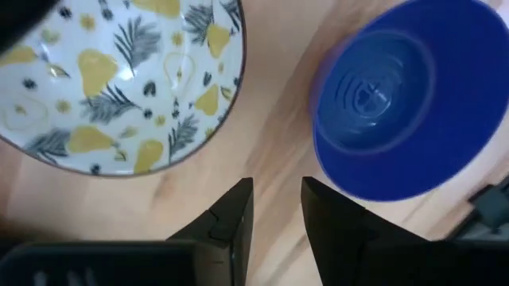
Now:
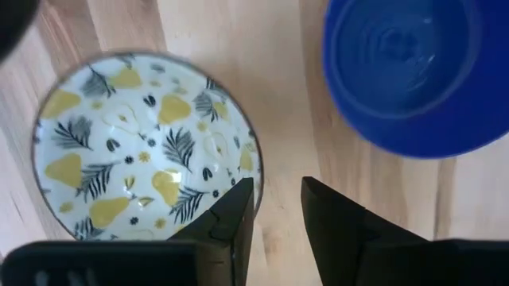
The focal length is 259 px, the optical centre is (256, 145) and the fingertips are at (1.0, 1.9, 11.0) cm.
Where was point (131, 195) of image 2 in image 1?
[42, 52]
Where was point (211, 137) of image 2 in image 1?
[180, 57]
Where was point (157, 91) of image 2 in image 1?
out of view
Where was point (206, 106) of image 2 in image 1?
[200, 22]
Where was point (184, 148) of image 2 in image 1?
[141, 47]
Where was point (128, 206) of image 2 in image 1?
[31, 64]
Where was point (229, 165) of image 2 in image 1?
[180, 96]
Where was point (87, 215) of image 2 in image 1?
out of view
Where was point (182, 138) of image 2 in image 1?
[147, 35]
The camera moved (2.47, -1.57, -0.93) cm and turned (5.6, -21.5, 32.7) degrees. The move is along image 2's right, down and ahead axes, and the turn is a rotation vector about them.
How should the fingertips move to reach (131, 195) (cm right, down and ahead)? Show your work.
Match in image 1: (42, 52)
Lens distortion: small
Corrected for the turn = (42, 52) rotated by (-5.6, 21.5, -32.7) degrees = (163, 173)
Disparity in x = 163 - 131 = 32 px
Pixels from centre = 163 - 256 = -93 px
Depth = (focal length · move right - pixels from centre · move ahead) / disparity = (259 · 2.47 - (-93) · (-0.93)) / 32 = (639.73 - 86.49) / 32 = 553.24 / 32 = 17.3 cm
Right of the camera = (x - centre x) · depth / focal length = (131 - 256) · 17.3 / 259 = -8.3 cm
Down from the camera = (y - centre y) · depth / focal length = (195 - 145) · 17.3 / 259 = 3.3 cm
Offset = (right, down, depth) - fingertips = (-8.3, 3.3, 17.3) - (1.0, 1.9, 11.0) = (-9.3, 1.4, 6.3) cm
Between the fingers? no
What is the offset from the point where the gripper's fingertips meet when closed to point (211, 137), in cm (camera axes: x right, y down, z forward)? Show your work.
Match in image 1: (180, 57)
Lens distortion: small
Corrected for the turn = (180, 57) rotated by (-5.6, 21.5, -32.7) degrees = (249, 112)
Disparity in x = 249 - 211 = 38 px
Pixels from centre = 249 - 256 = -7 px
Depth = (focal length · move right - pixels from centre · move ahead) / disparity = (259 · 2.47 - (-7) · (-0.93)) / 38 = (639.73 - 6.51) / 38 = 633.22 / 38 = 16.7 cm
Right of the camera = (x - centre x) · depth / focal length = (211 - 256) · 16.7 / 259 = -2.9 cm
Down from the camera = (y - centre y) · depth / focal length = (137 - 145) · 16.7 / 259 = -0.5 cm
Offset = (right, down, depth) - fingertips = (-2.9, -0.5, 16.7) - (1.0, 1.9, 11.0) = (-3.9, -2.4, 5.7) cm
Between the fingers? no
